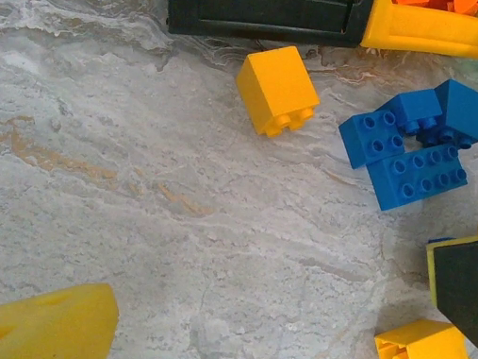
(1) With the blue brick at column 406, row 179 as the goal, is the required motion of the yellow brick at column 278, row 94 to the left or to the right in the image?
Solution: Right.
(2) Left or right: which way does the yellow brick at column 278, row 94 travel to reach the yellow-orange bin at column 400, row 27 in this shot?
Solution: Right.
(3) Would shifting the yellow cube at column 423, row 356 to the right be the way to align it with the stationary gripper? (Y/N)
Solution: N.
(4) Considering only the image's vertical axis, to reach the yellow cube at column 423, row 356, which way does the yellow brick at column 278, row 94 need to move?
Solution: Down.
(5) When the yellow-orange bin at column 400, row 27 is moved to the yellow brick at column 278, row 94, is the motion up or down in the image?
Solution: Down.
